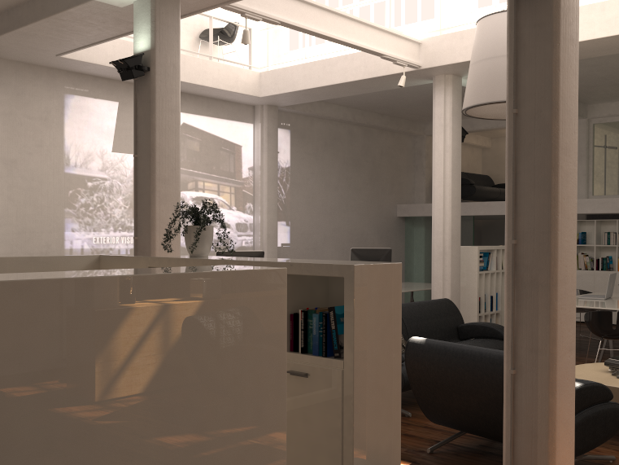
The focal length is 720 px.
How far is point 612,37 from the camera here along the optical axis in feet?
34.1

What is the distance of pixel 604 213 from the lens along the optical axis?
1664 cm

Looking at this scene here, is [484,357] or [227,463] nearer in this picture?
[227,463]

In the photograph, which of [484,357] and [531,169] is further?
[484,357]

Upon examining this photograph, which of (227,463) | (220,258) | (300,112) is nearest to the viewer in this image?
(227,463)

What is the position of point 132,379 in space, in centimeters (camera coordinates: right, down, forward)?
(-85, 71, 348)

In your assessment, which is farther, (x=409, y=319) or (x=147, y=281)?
(x=409, y=319)

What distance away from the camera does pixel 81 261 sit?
6.64 m

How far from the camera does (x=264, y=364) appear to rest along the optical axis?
13.5 feet

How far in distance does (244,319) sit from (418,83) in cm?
1057

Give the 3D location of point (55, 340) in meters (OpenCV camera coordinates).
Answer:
(-1.11, 0.47, 3.20)

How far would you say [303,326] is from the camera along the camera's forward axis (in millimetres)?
5051

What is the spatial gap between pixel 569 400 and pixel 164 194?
16.6 feet

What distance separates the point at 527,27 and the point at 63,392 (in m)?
3.96

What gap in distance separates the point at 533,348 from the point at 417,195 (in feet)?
52.7

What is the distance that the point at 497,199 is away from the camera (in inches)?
866

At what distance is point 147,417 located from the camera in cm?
354

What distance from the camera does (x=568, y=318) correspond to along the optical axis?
5180 millimetres

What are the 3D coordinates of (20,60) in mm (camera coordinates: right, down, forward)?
(-4824, -2867, 12321)

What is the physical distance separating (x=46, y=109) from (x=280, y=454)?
33.5 feet

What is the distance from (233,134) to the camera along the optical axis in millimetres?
15929

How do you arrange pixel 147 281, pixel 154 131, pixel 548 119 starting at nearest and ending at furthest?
pixel 147 281, pixel 548 119, pixel 154 131

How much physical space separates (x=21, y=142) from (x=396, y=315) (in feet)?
30.9
